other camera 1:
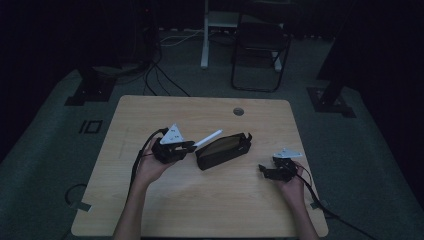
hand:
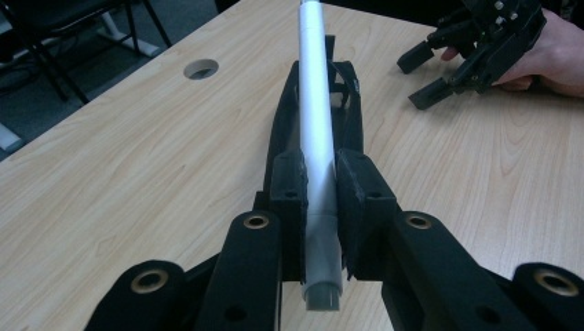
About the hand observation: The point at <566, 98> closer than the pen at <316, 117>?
no
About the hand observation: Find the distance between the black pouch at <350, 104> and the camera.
260 millimeters
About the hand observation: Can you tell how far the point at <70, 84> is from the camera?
1093 millimeters
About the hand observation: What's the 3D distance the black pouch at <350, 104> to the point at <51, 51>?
1993 millimeters
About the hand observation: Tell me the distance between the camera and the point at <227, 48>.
451 millimeters
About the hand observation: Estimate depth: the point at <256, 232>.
71 millimeters
